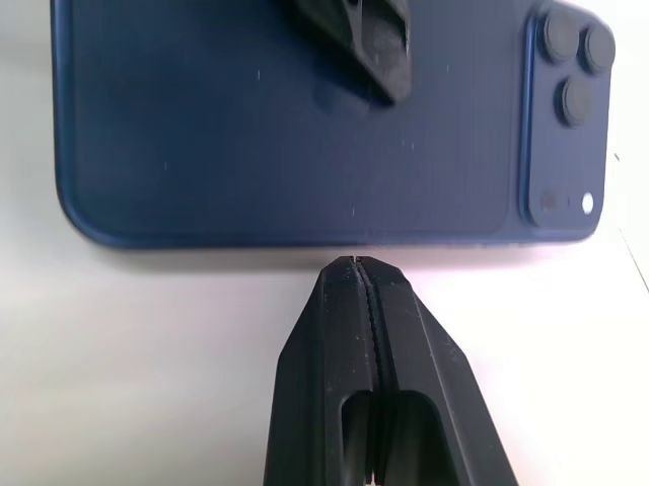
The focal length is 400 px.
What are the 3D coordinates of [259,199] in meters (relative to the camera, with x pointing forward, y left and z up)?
(0.088, 0.013, 0.009)

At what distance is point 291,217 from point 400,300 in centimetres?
3.3

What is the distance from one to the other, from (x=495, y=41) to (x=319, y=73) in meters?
0.057

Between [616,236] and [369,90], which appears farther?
[616,236]

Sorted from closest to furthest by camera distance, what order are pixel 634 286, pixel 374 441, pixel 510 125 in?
1. pixel 374 441
2. pixel 510 125
3. pixel 634 286

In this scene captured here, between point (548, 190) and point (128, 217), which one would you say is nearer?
point (128, 217)

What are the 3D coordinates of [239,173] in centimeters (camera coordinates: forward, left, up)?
(8.6, 1.7, 1.5)

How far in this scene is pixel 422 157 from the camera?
0.347 ft

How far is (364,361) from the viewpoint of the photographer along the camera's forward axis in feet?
0.196

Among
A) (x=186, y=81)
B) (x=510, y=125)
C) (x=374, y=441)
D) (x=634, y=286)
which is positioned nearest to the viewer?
(x=374, y=441)

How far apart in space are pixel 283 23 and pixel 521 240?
9.2 centimetres

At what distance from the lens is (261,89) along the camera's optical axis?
0.088 meters

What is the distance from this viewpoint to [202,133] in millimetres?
83

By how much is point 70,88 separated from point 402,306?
74 mm

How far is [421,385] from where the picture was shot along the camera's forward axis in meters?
0.057

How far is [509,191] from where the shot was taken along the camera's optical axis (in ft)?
0.393

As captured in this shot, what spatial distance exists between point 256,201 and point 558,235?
9.9 centimetres

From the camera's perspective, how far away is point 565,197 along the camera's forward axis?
12.7 centimetres

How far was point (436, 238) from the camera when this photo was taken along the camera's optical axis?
10.8 cm

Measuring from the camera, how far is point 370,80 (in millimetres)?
93

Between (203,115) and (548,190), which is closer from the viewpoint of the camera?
(203,115)

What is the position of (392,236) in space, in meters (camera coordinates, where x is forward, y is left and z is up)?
(0.101, -0.019, 0.002)

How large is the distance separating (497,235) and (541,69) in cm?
5.2
